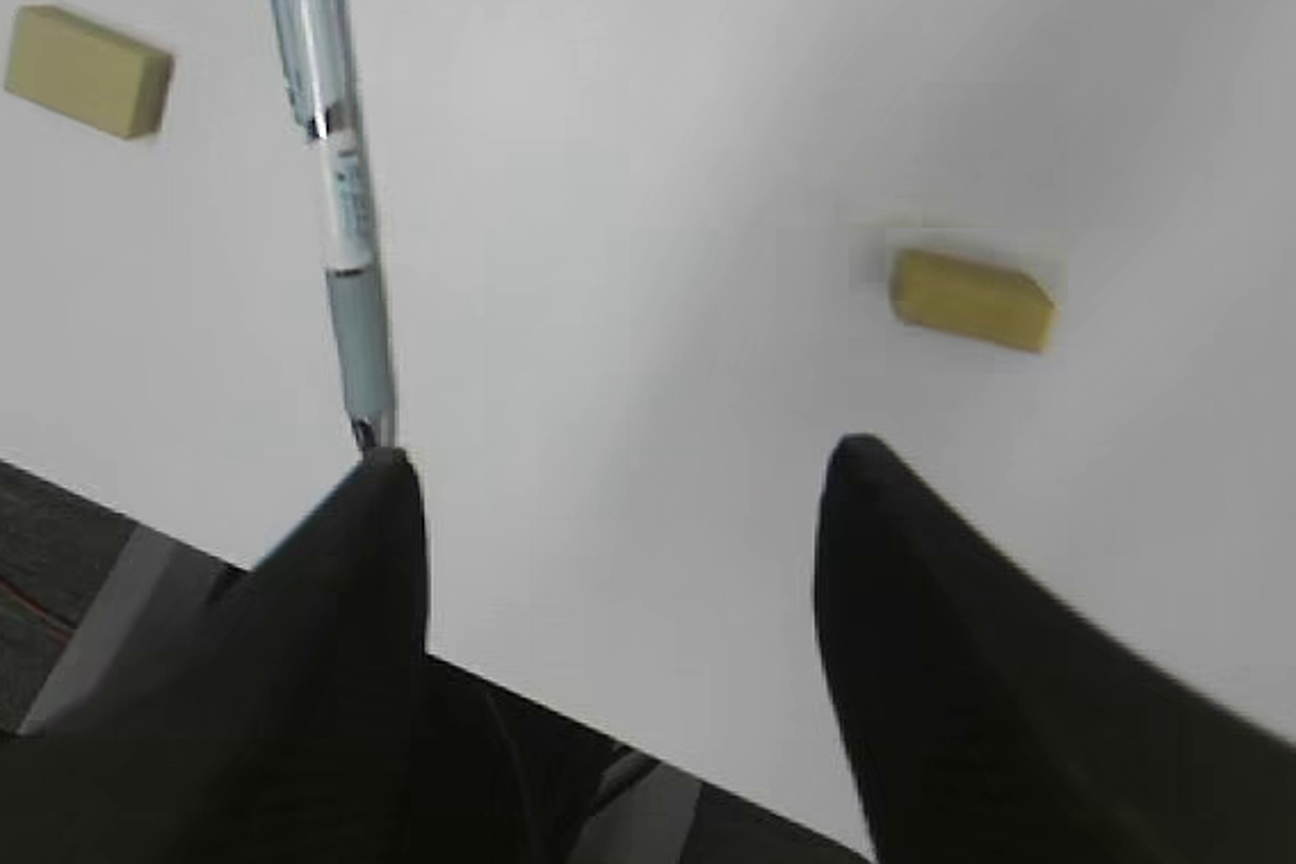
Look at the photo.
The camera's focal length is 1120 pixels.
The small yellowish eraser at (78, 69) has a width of 0.021 m.
